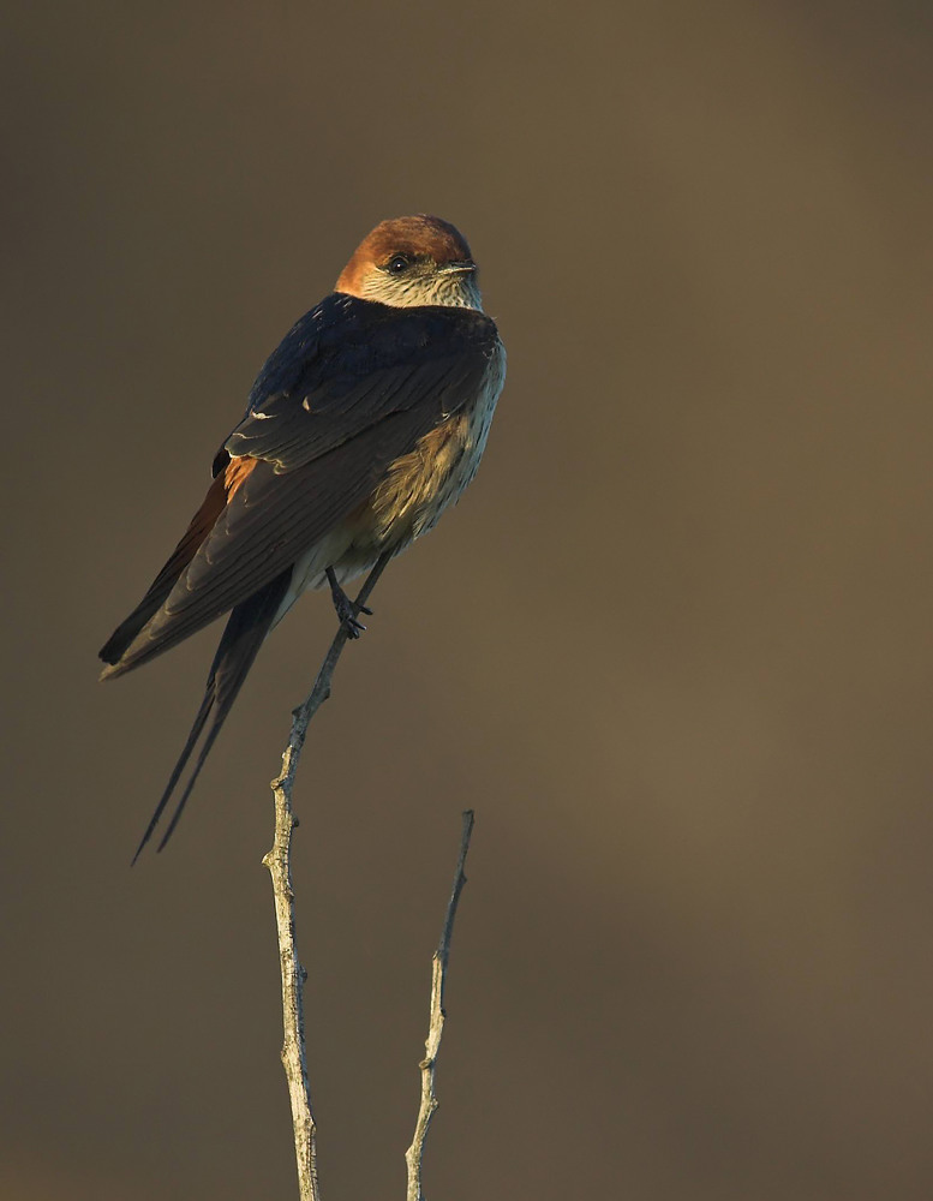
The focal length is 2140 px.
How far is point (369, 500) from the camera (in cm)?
49.3
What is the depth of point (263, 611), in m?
0.47
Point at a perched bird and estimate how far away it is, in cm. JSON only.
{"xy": [330, 460], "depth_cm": 48.0}
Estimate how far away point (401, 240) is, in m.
0.53
